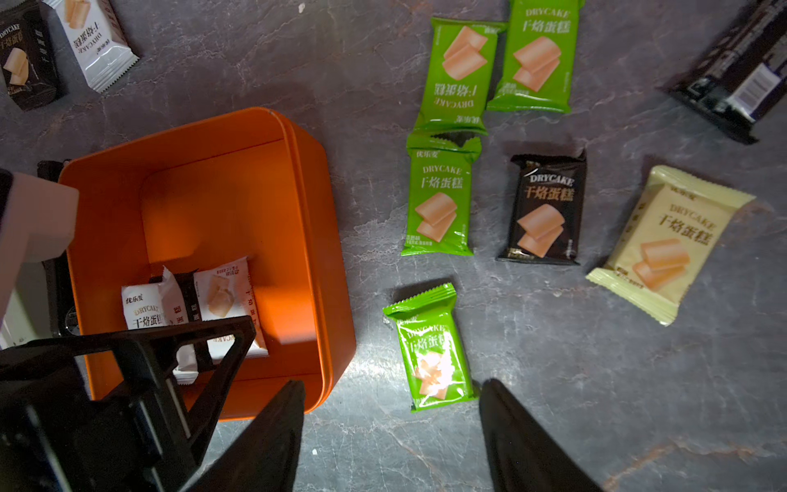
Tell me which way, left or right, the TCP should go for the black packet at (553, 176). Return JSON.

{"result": "right"}

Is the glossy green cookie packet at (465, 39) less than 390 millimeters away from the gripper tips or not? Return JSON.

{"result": true}

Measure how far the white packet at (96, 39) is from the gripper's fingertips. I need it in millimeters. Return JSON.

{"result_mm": 371}

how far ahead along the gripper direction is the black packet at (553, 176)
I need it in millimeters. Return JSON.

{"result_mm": 117}

